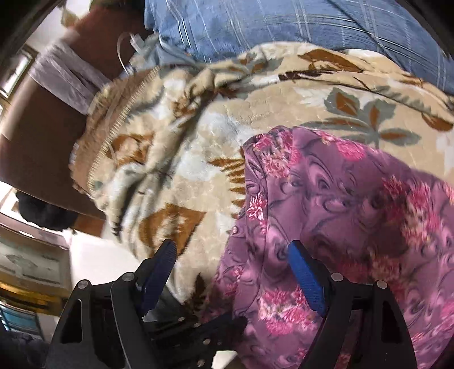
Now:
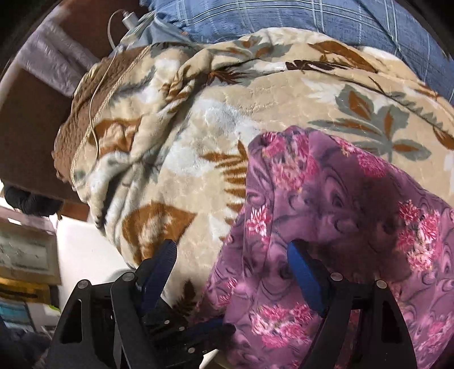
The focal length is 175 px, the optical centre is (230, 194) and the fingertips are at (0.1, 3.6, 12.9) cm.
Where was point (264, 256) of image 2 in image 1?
[264, 239]
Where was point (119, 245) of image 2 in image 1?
[135, 249]
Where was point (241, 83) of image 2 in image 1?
[240, 97]
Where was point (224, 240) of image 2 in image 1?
[230, 232]
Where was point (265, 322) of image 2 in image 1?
[267, 306]
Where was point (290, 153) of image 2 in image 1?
[276, 146]
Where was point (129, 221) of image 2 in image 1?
[145, 224]
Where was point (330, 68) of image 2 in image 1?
[318, 74]
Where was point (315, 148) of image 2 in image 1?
[297, 141]
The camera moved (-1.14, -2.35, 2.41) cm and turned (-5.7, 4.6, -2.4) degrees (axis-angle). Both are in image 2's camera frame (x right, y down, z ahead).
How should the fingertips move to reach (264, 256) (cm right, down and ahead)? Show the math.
Same point in image 1: (264, 239)
Lens distortion: small
Without the rotation = (264, 239) rotated by (5.7, -4.6, 2.4) degrees = (248, 221)
Shift in y = 221 - 256 = -35 px
Pixels from centre = 221 - 194 = 27 px
Depth = (focal length * move down - pixels from centre * move ahead) / shift = (175 * (-2.35) - 27 * 2.41) / (-35) = (-411.25 - 65.07) / (-35) = -476.32 / (-35) = 13.6 cm
Right of the camera: about 2.8 cm
Down from the camera: about 5.1 cm
From the fingertips = (right, down, depth) - fingertips = (2.8, 5.1, 13.6) - (0.1, 3.6, 12.9) = (2.7, 1.5, 0.7) cm
If I closed now, would that point be between the fingertips? maybe
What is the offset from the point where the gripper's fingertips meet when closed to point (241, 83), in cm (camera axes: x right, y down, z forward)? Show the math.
Same point in image 1: (240, 97)
Lens distortion: noticeable, but triangulation still works here
Without the rotation = (240, 97) rotated by (5.7, -4.6, 2.4) degrees = (231, 73)
Shift in x = 231 - 241 = -10 px
Pixels from centre = 231 - 230 = 1 px
Depth = (focal length * move right - pixels from centre * move ahead) / shift = (175 * (-1.14) - 1 * 2.41) / (-10) = (-199.5 - 2.41) / (-10) = -201.91 / (-10) = 20.2 cm
Right of the camera: about 1.5 cm
Down from the camera: about -14.9 cm
From the fingertips = (right, down, depth) - fingertips = (1.5, -14.9, 20.2) - (0.1, 3.6, 12.9) = (1.4, -18.5, 7.3) cm
If I closed now, would that point be between the fingertips? no
